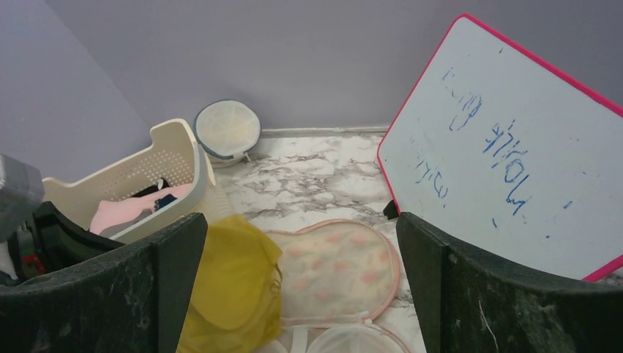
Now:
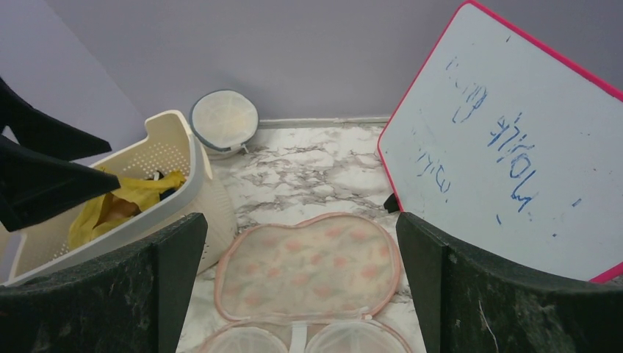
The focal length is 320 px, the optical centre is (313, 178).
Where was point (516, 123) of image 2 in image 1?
[509, 130]
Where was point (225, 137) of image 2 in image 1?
[227, 145]
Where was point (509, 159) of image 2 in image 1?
[504, 164]
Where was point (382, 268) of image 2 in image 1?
[382, 273]
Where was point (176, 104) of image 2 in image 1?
[180, 114]
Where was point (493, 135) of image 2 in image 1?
[488, 142]
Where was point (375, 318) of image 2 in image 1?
[374, 322]
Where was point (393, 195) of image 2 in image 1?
[392, 201]
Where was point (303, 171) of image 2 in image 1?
[304, 179]
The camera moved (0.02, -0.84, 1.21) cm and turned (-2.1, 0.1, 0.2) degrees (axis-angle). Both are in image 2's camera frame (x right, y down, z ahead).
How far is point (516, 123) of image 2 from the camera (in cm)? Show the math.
Same point in image 1: (509, 130)
Lens distortion: small
With the camera's turn undone = (509, 130) rotated by (2.1, -0.1, -0.2) degrees = (509, 117)
Parallax in x = 509 - 516 = -7 px, too small to triangulate
Estimated depth: about 35.7 cm
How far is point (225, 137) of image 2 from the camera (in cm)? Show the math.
Same point in image 1: (227, 145)
Lens distortion: small
With the camera's turn undone = (227, 145) rotated by (2.1, -0.1, -0.2) degrees = (226, 133)
Parallax in y = 133 - 137 = -4 px, too small to triangulate
Estimated depth: about 73.9 cm
